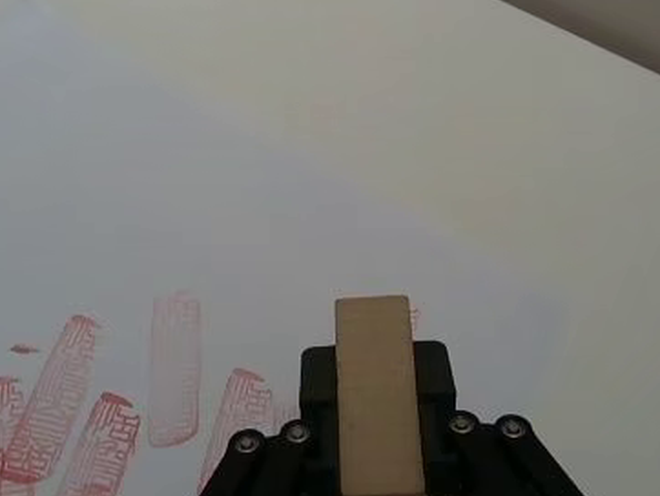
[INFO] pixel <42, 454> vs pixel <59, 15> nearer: pixel <42, 454>
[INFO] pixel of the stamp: <376, 396>
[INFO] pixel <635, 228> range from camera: 201 mm
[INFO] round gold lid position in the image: not in view
